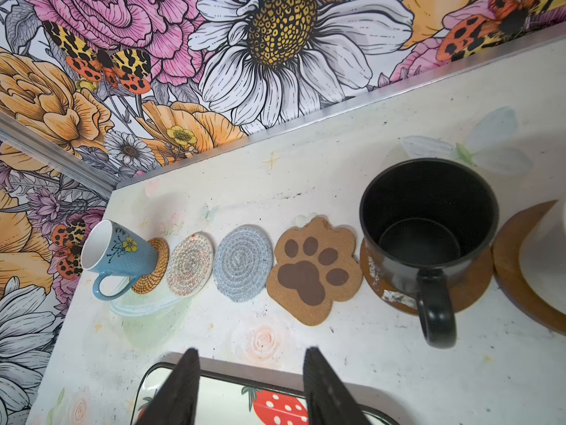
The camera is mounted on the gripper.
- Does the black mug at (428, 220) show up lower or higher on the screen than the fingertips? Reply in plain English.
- In the photo, the black mug at (428, 220) appears higher than the fingertips.
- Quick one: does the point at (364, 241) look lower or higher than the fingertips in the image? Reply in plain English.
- In the image, the point at (364, 241) appears higher than the fingertips.
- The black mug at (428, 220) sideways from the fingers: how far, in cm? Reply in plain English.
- The TCP must translate sideways to align with the black mug at (428, 220), by 18.4 centimetres right.
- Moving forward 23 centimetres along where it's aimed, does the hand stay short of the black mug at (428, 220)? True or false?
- False
